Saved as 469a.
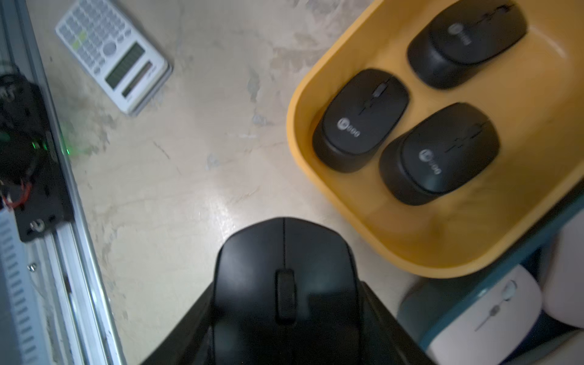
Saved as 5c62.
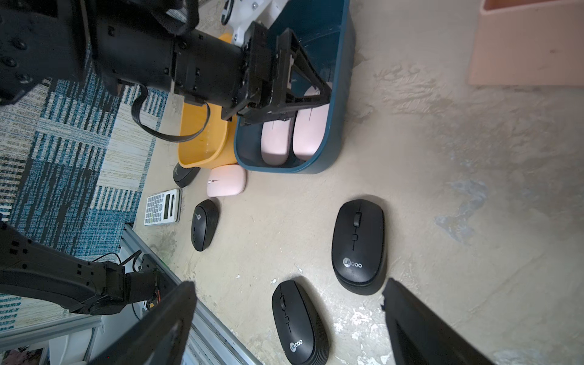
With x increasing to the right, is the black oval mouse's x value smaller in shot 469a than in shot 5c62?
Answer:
no
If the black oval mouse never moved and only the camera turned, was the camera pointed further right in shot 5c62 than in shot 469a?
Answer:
yes
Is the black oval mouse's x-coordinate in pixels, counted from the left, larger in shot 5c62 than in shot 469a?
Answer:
no
